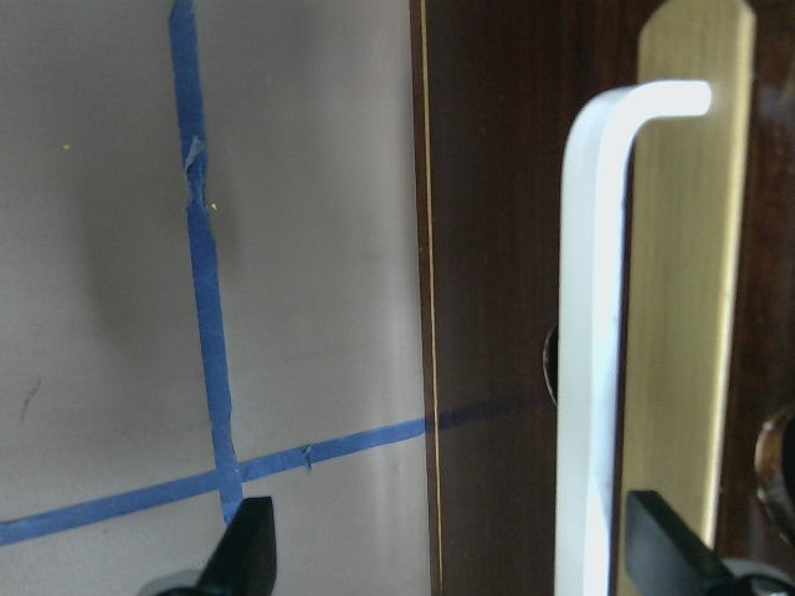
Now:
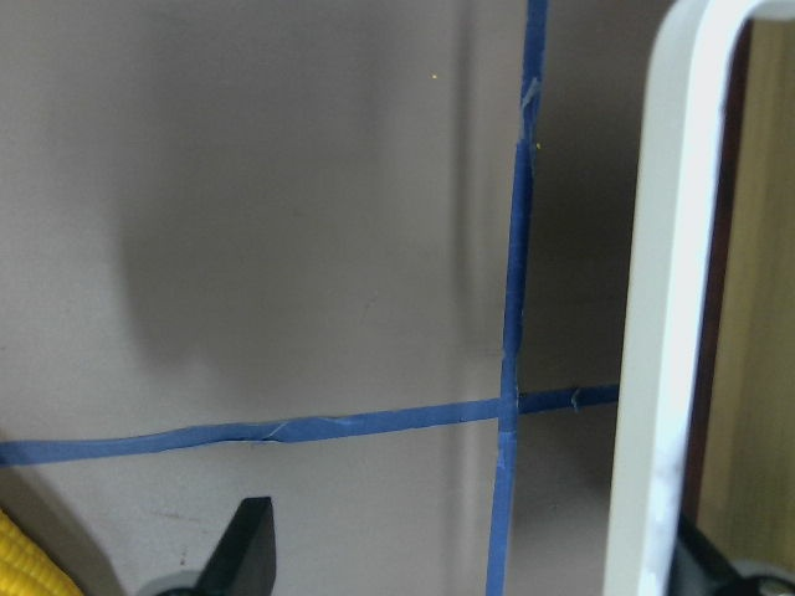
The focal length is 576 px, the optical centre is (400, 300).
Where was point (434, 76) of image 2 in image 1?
[66, 146]
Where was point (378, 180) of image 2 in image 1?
[14, 264]
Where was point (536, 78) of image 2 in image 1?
[197, 137]
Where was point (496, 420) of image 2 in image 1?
[216, 492]
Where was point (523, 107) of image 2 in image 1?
[187, 169]
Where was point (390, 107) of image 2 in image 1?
[14, 185]
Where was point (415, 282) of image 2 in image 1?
[84, 366]
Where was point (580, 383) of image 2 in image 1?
[311, 439]
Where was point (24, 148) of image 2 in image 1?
out of view
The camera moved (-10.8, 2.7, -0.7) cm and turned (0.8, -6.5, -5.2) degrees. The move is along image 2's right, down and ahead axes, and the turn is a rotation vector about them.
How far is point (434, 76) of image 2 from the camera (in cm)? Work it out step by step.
In image 1: (66, 146)
Lens distortion: small
Corrected for the turn = (66, 146) rotated by (-0.8, 6.5, 5.2) degrees = (163, 138)
Disparity in x = 163 - 434 = -271 px
Pixels from centre = 163 - 400 = -237 px
Depth = (focal length * move right - pixels from centre * move ahead) / disparity = (576 * (-10.8) - (-237) * (-0.7)) / (-271) = (-6220.8 - 165.9) / (-271) = -6386.7 / (-271) = 23.6 cm
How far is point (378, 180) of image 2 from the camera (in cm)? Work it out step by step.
In image 1: (14, 264)
Lens distortion: small
Corrected for the turn = (14, 264) rotated by (-0.8, 6.5, 5.2) degrees = (107, 244)
Disparity in x = 107 - 378 = -271 px
Pixels from centre = 107 - 400 = -293 px
Depth = (focal length * move right - pixels from centre * move ahead) / disparity = (576 * (-10.8) - (-293) * (-0.7)) / (-271) = (-6220.8 - 205.1) / (-271) = -6425.9 / (-271) = 23.7 cm
